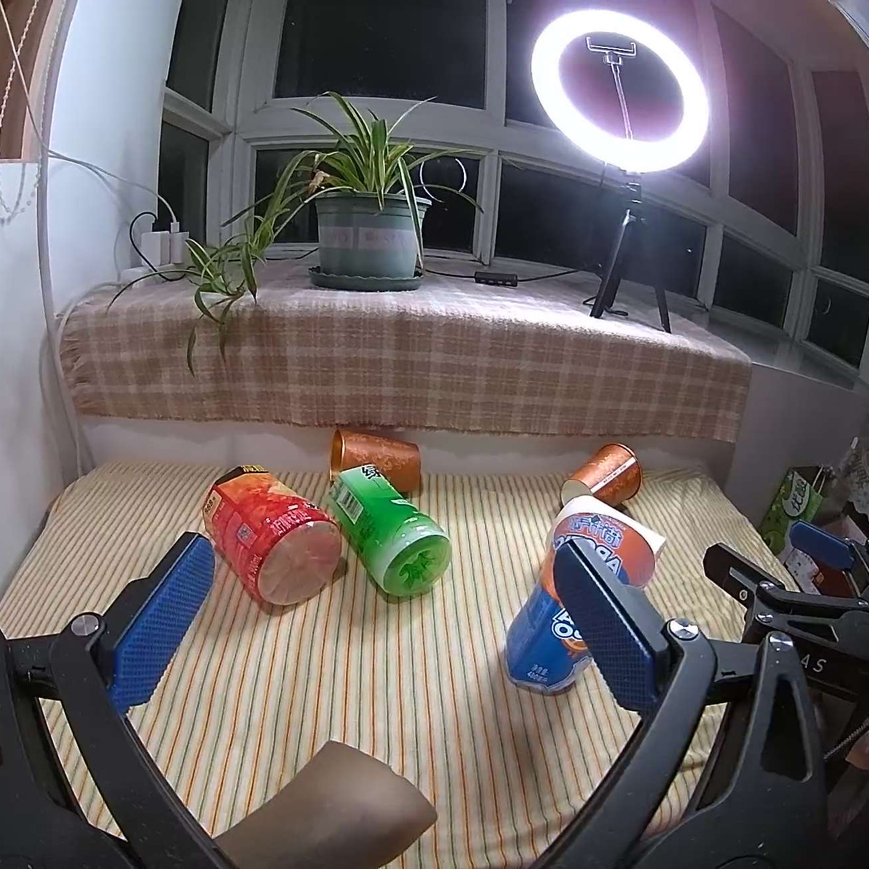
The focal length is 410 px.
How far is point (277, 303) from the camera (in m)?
0.37
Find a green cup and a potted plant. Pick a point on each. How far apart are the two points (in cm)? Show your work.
Green cup: at (389, 535), depth ≈ 29.9 cm
Potted plant: at (371, 234), depth ≈ 43.3 cm
Gap across the image ≈ 30.2 cm
Depth gap = 43.3 − 29.9 = 13.4 cm
Total distance = √(gap across the image² + depth gap²) = √(30.2² + 13.4²) = 33.0 cm
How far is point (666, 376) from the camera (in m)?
0.41
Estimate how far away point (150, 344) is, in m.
0.38
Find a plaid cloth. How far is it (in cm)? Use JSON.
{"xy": [405, 361], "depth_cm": 39.4}
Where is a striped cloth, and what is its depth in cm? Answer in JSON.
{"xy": [311, 668], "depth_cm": 24.6}
